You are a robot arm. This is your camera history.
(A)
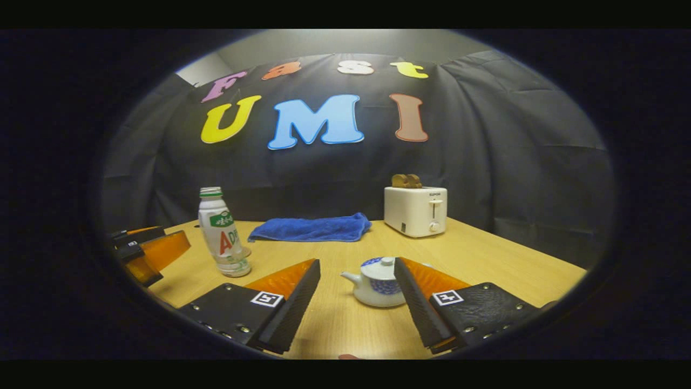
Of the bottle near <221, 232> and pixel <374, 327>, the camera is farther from the bottle near <221, 232>.
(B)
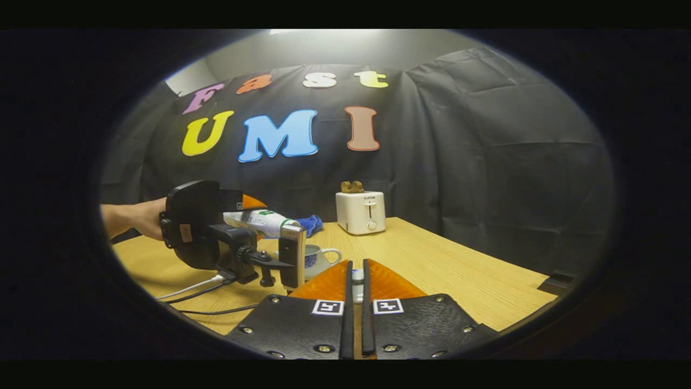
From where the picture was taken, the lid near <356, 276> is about 115 mm away.
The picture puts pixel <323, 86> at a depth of 691 mm.
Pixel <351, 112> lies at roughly 696 mm from the camera.
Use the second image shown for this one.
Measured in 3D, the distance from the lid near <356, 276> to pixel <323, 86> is 968 mm.
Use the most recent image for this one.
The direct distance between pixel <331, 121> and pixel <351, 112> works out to 114 mm.
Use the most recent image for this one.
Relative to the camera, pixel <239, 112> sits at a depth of 637 mm.
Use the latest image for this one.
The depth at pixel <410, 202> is 747 mm.
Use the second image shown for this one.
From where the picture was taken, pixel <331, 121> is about 688 mm away.
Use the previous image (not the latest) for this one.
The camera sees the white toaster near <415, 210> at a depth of 412 mm.
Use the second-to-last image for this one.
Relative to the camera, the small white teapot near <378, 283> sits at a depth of 166 mm.
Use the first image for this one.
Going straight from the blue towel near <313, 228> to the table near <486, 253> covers 439 mm.
